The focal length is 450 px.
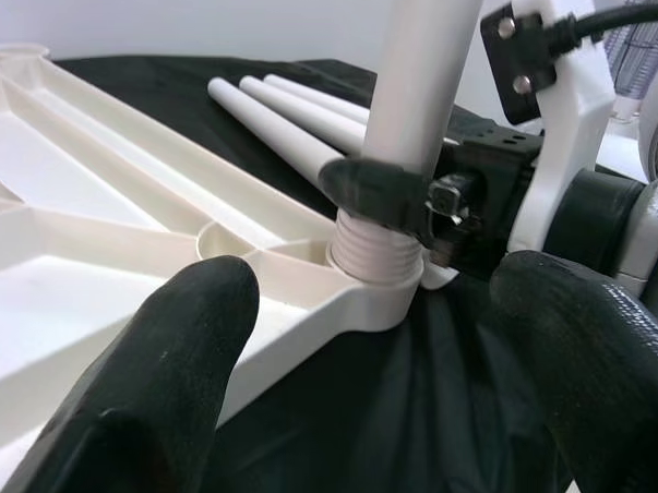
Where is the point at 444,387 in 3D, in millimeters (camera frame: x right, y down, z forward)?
(56, 68, 211)

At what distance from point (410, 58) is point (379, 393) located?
146 mm

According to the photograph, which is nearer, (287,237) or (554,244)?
(554,244)

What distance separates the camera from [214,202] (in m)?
0.296

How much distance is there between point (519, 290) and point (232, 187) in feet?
0.778

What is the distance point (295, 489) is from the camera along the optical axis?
0.162 meters

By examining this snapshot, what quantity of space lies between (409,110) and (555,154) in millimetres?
60

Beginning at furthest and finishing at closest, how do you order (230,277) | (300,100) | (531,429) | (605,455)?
(300,100) > (531,429) > (230,277) > (605,455)

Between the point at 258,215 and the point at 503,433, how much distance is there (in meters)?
0.187

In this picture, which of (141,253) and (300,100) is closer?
(141,253)

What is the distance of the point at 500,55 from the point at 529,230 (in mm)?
63

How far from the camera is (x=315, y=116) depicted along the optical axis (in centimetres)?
43.0

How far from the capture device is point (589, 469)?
0.217 ft

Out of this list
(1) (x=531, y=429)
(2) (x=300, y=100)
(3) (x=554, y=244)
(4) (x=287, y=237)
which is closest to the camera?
(3) (x=554, y=244)

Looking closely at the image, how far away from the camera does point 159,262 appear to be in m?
0.240

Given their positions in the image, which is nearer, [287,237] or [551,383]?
[551,383]

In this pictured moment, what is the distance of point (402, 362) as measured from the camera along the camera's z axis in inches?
8.68

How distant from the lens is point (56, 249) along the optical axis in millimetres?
243

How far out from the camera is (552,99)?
0.489 feet

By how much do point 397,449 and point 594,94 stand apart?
0.154m

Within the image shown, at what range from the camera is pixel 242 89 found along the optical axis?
497mm

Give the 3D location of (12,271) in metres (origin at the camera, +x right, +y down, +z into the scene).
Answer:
(-0.166, 0.013, 0.231)

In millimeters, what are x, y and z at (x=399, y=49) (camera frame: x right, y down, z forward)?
(29, -79, 177)
